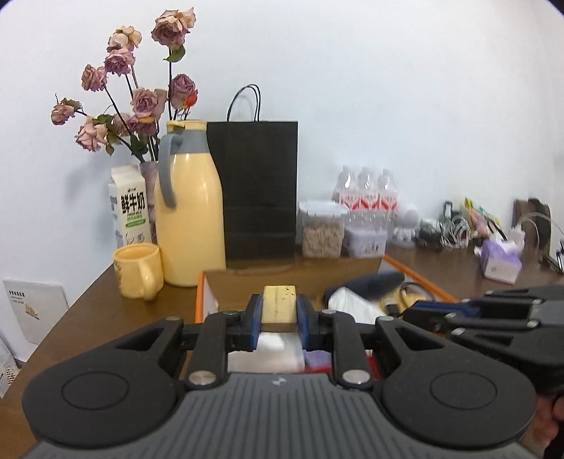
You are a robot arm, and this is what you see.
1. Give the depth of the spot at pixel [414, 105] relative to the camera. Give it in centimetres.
That's 68.5 centimetres.
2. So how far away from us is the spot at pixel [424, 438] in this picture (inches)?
It's roughly 1.4 inches from the lens.
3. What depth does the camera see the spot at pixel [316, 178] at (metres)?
I'd say 0.717 metres.
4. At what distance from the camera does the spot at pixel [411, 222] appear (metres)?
Around 0.725 metres.
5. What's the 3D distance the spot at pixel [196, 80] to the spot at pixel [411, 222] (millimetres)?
741 millimetres or so.
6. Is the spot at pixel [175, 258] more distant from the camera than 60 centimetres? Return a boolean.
false
